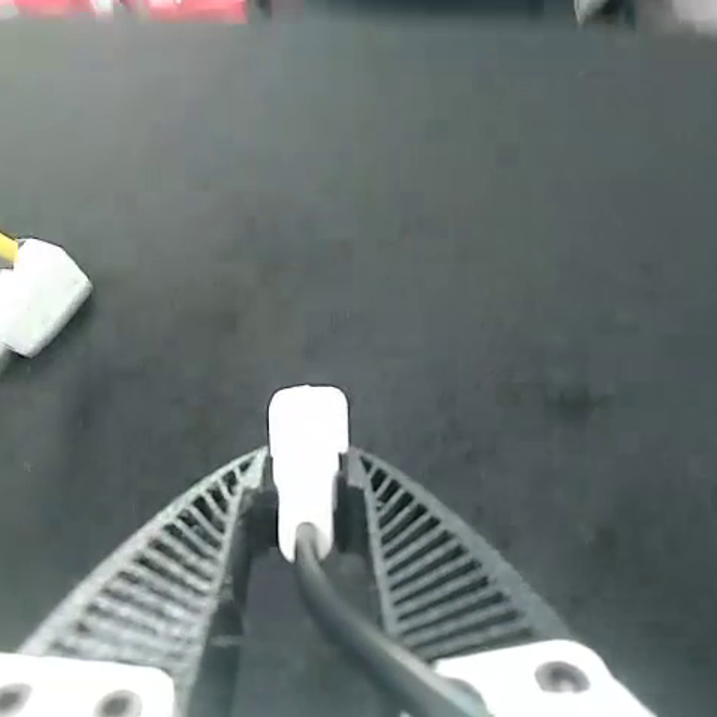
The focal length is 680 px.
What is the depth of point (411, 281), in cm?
29.0
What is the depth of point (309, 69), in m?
0.389
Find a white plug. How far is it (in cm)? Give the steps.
Pixel: (308, 414)
Endpoints: (272, 473), (336, 473)
Span in the image = 336 - 272 = 64 px
Actual span: about 1.2 cm
Distance from the camera = focal length * actual span / span in the image = 680 * 1.2 / 64 = 12.8 cm
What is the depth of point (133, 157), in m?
0.382
